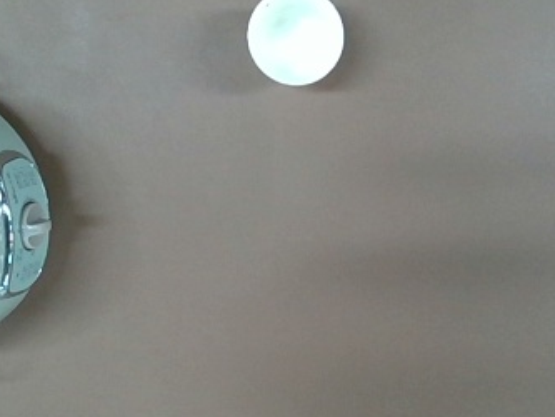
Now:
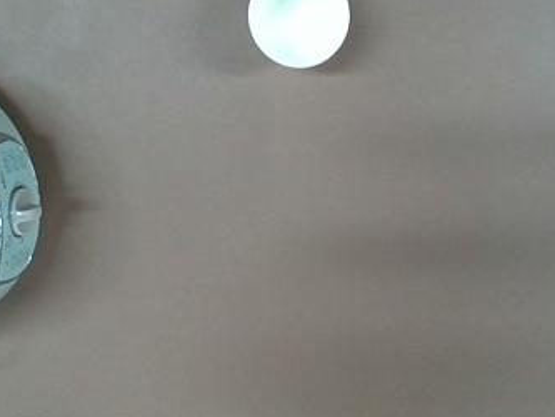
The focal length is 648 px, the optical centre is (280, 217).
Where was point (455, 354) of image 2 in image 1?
[454, 363]
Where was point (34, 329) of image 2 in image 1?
[43, 341]
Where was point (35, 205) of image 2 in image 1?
[45, 220]
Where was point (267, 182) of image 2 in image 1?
[268, 197]
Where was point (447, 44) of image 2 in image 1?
[440, 62]
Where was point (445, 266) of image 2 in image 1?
[443, 276]
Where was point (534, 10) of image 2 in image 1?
[523, 29]
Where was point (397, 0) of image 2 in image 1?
[391, 21]
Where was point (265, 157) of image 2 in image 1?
[266, 172]
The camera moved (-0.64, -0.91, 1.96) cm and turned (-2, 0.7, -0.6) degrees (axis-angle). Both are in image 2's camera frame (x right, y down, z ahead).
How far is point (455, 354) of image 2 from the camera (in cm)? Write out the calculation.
In image 1: (454, 363)
Lens distortion: small
Without the rotation = (454, 363) rotated by (2, -0.7, 0.6) degrees = (443, 341)
Parallax in y = 341 - 354 = -13 px
Pixels from centre = 341 - 217 = 124 px
Depth = (focal length × move down - pixels from centre × move ahead) / parallax = (648 × (-0.91) - 124 × 1.96) / (-13) = (-589.68 - 243.04) / (-13) = -832.72 / (-13) = 64.1 cm
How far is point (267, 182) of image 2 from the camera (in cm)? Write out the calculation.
In image 1: (268, 197)
Lens distortion: small
Without the rotation = (268, 197) rotated by (2, -0.7, 0.6) degrees = (260, 174)
Parallax in y = 174 - 182 = -8 px, too small to triangulate
Depth ≈ 60.1 cm
